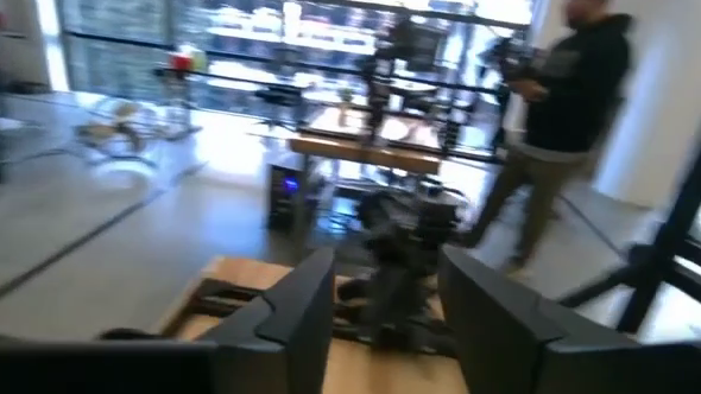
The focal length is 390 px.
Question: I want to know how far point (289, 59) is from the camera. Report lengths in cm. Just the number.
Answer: 424.8

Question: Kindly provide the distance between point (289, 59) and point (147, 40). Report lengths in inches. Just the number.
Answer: 65.0

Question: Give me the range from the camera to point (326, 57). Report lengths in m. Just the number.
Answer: 4.199

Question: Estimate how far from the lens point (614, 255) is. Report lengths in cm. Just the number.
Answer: 295.2

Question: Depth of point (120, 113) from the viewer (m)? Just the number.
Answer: 3.459

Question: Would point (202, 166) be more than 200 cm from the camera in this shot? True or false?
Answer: True

